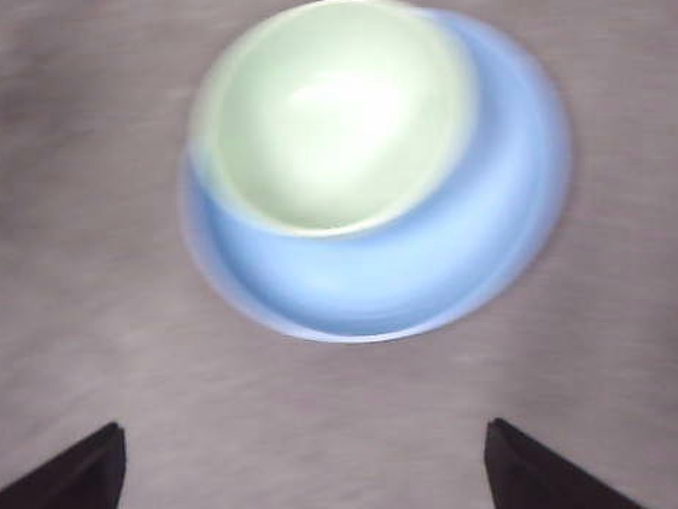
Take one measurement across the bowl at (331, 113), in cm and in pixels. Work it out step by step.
Real size: about 12.9 cm
Edges: (333, 0), (333, 234)
Size in pixels = 234 - 0 = 234 px
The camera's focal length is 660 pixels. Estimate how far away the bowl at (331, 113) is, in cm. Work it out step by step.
Depth = focal length * real size / size in pixels = 660 * 12.9 / 234 = 36.4 cm
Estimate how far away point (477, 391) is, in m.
0.337
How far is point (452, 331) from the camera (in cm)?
34.9
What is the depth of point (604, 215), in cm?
35.6
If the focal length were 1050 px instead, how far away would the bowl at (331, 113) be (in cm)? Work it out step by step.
Depth = focal length * real size / size in pixels = 1050 * 12.9 / 234 = 57.9 cm
